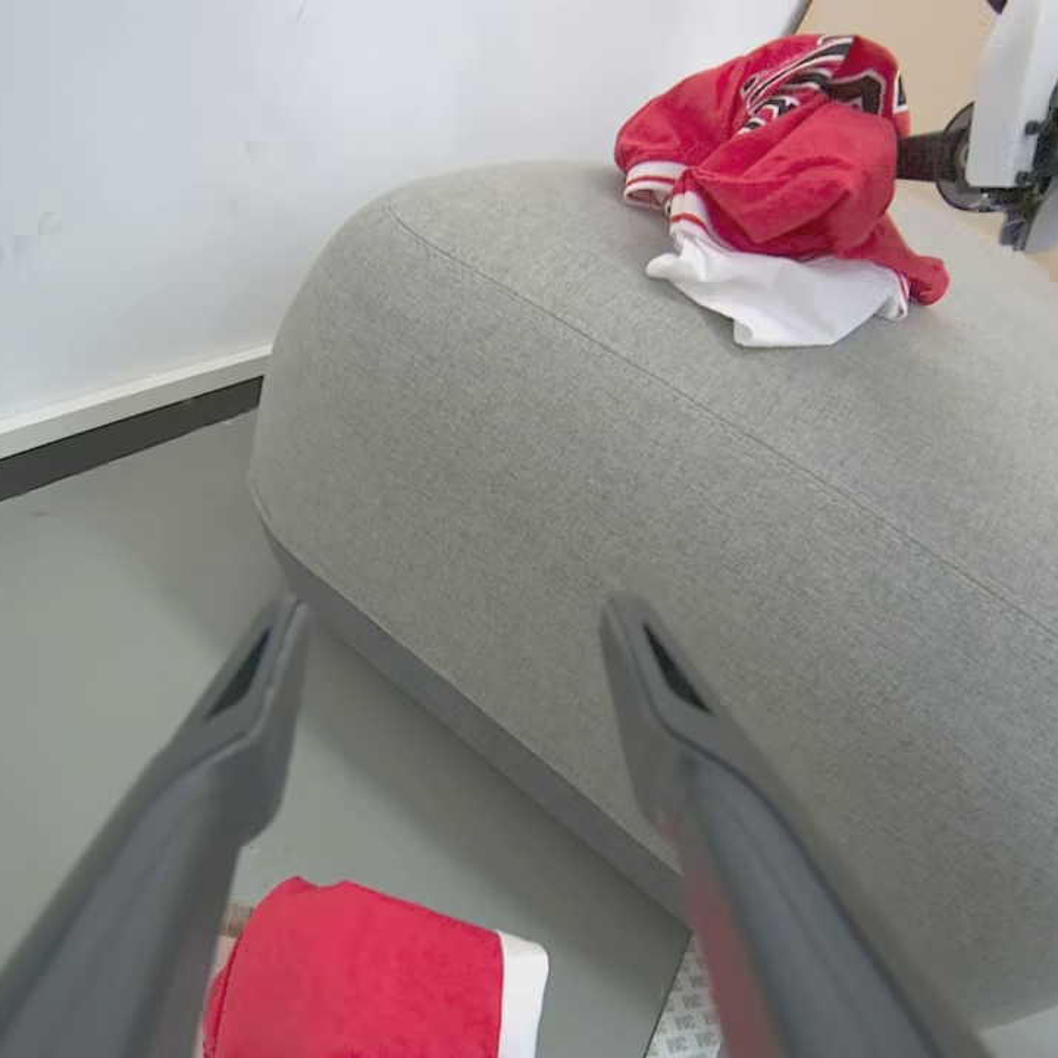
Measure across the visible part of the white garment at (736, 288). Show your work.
True span ≈ 11.7 cm
Opposite edges: (647, 269), (869, 317)
Span in pixels = √((869 - 647)² + (317 - 269)²) = 227 px
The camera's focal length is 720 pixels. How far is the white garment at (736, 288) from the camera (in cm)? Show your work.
Depth = focal length × true span / span in pixels = 720 × 11.7 / 227 = 37.1 cm
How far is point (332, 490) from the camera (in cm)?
43.5
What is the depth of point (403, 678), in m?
0.493
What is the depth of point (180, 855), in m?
0.067
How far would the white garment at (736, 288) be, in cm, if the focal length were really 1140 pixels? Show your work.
Depth = focal length × true span / span in pixels = 1140 × 11.7 / 227 = 58.8 cm
